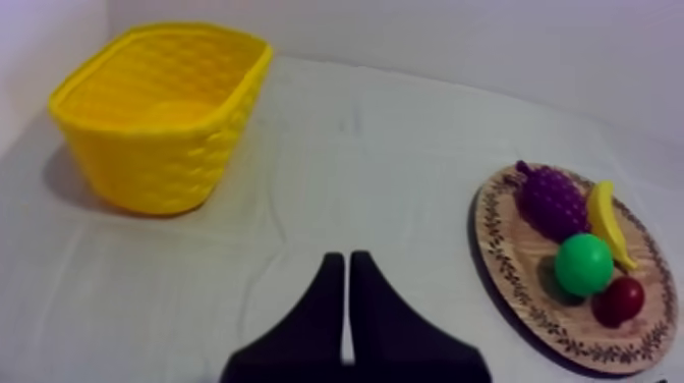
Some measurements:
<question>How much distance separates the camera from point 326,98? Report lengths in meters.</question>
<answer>0.587 m</answer>
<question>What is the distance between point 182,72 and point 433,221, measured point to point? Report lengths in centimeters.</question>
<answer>36.9 cm</answer>
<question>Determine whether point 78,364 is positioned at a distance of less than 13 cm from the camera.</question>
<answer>nope</answer>
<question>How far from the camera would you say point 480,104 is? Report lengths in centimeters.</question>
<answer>66.7 cm</answer>
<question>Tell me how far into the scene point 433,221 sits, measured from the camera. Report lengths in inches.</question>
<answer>16.9 in</answer>
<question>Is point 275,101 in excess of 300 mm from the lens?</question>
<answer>yep</answer>
